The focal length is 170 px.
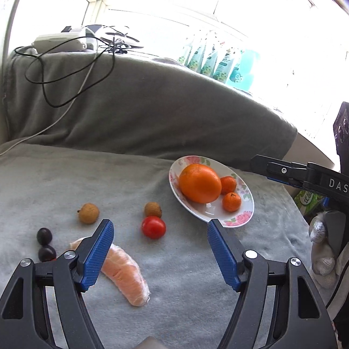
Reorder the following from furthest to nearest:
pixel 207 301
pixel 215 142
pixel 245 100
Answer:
pixel 215 142
pixel 245 100
pixel 207 301

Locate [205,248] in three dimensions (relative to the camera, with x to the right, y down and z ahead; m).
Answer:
(0.047, 0.110, 0.226)

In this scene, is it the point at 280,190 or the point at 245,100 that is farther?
the point at 280,190

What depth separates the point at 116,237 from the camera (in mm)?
196

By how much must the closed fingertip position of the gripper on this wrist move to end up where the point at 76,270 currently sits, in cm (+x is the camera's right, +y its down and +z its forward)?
(-3.5, 0.8, -7.0)

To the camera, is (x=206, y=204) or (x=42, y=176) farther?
(x=206, y=204)

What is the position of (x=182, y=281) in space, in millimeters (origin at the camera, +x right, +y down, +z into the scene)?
(12, 133, 177)

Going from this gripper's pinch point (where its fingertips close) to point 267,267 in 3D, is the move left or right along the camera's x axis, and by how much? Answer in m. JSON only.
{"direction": "right", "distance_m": 0.057}

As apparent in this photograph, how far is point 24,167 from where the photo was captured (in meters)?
0.204

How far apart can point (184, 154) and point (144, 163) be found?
0.378 ft

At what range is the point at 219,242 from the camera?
0.291 feet

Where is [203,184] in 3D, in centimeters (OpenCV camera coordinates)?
(4.5, 1.5, 25.2)

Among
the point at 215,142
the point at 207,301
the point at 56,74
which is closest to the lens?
the point at 207,301

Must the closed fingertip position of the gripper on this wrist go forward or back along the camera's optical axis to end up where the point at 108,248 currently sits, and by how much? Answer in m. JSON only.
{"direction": "back", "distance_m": 0.037}

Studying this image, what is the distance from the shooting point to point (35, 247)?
0.135 m

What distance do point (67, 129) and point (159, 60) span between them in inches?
9.95

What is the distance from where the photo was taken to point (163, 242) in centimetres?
21.5

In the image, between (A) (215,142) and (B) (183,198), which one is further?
(A) (215,142)

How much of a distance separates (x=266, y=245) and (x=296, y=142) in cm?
43.2

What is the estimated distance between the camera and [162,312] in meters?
0.137

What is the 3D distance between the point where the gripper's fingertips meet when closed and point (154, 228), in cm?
8.2

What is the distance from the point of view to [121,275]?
149 millimetres

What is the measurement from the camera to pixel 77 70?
0.690 ft

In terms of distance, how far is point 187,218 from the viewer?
10.24 inches

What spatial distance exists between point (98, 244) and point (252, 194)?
1.257 ft

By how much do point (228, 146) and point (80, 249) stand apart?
1.344ft

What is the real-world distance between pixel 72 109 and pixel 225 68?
65.4 centimetres
